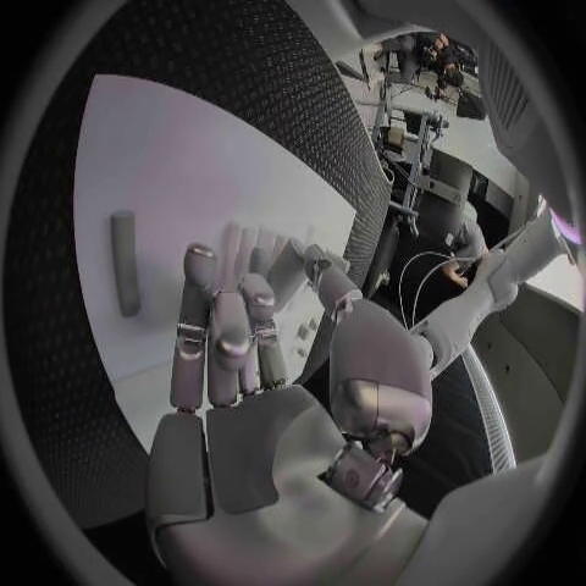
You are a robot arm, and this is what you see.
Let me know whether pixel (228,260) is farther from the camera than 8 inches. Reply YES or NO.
NO
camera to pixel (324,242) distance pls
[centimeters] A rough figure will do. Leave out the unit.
24
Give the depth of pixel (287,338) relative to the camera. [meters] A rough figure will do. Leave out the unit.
0.28
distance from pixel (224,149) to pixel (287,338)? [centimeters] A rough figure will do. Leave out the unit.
24
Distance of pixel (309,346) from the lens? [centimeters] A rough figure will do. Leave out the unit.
39
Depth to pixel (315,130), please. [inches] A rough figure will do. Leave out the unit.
6
